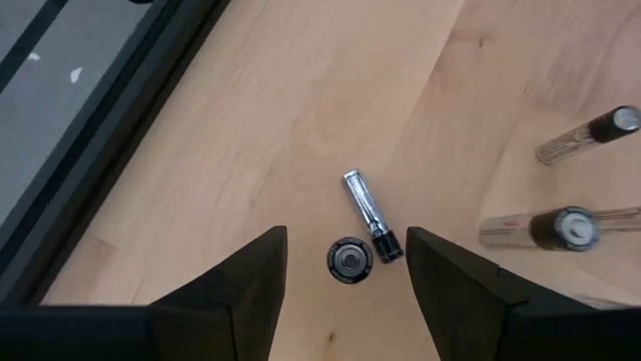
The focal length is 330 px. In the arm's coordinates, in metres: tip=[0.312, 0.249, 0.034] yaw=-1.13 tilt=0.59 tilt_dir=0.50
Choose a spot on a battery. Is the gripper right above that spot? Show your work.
Battery: at (617, 123)
Going straight down, the gripper lands at: (353, 240)
Error right in the picture: about 0.091 m
Error up in the picture: about 0.039 m
Picture right, in the arm's axes = (cos(yaw), sin(yaw)) = (cos(-1.13), sin(-1.13)) = (0.427, -0.904)
Picture up, in the arm's axes = (-sin(yaw), cos(yaw)) = (0.904, 0.427)
Move = error right * picture right + error up * picture up = 0.091 * (0.427, -0.904) + 0.039 * (0.904, 0.427) = (0.074, -0.066) m
Target = tip + move = (0.312, 0.249) + (0.074, -0.066) = (0.386, 0.183) m
Length of the move = sqrt(0.074^2 + (-0.066)^2) = 0.099 m
Lined up (within 0.02 m)? 0.099 >= 0.02, so no
